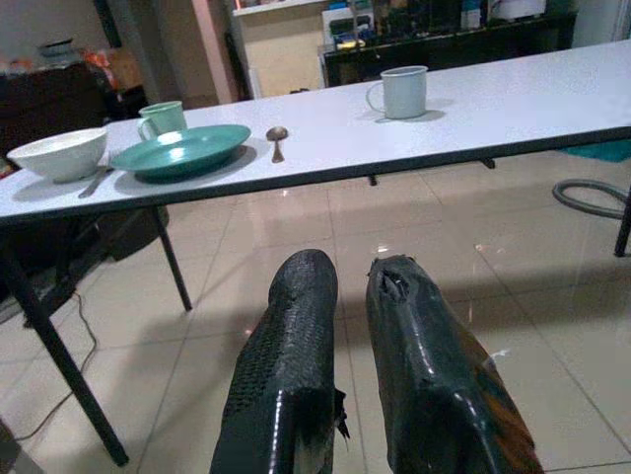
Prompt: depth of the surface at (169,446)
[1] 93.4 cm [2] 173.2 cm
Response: [1]

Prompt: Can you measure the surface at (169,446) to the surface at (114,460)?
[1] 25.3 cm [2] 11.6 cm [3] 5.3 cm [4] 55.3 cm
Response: [2]

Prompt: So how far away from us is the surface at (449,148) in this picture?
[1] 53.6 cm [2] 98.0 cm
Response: [1]

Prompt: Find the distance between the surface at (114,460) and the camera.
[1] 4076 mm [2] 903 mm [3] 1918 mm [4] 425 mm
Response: [2]

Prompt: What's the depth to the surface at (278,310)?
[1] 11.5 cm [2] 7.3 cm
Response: [2]

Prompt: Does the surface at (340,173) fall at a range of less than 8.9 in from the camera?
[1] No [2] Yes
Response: [1]

